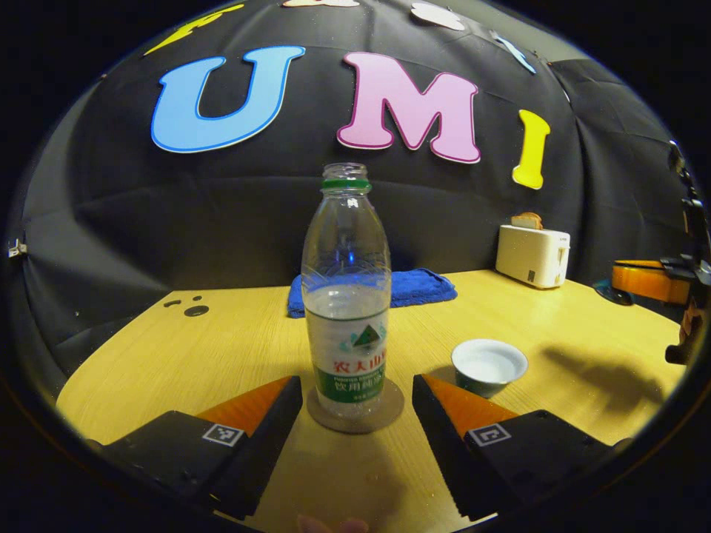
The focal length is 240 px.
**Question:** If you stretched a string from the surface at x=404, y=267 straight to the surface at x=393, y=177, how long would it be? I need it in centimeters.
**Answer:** ~23.9 cm.

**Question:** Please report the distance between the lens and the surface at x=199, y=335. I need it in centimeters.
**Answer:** ~28.3 cm.

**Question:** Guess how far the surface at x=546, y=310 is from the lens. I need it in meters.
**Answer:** ~0.361 m.

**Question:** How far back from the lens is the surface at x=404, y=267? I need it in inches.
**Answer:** ~22.0 in.

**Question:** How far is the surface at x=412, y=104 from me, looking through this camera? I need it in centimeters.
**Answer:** ~38.4 cm.

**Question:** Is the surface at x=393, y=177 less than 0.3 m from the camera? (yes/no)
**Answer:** No.

